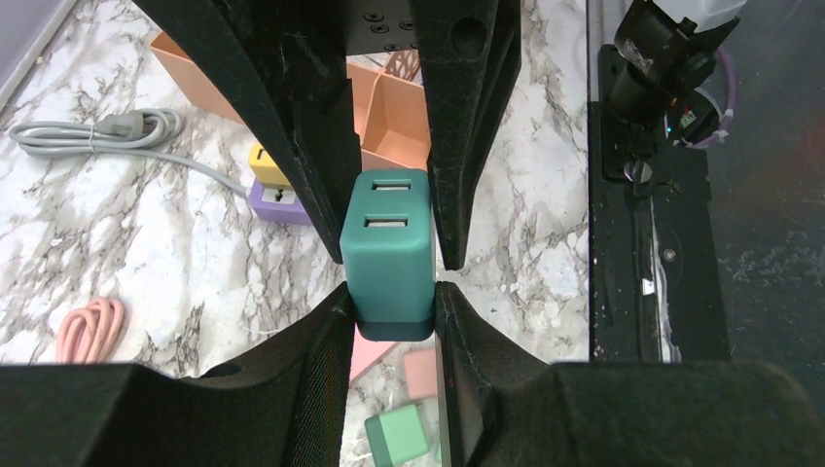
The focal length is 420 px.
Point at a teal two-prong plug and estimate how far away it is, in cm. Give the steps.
Pixel: (396, 437)
Edges: (369, 445), (423, 428)
Apparent size = √((423 - 369)² + (445 - 428)²) = 57 px
True size ≈ 4.6 cm
Distance = focal length · true size / apparent size = 420 · 4.6 / 57 = 33.9 cm
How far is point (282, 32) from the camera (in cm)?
11.1
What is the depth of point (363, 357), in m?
0.373
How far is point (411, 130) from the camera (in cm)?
47.4
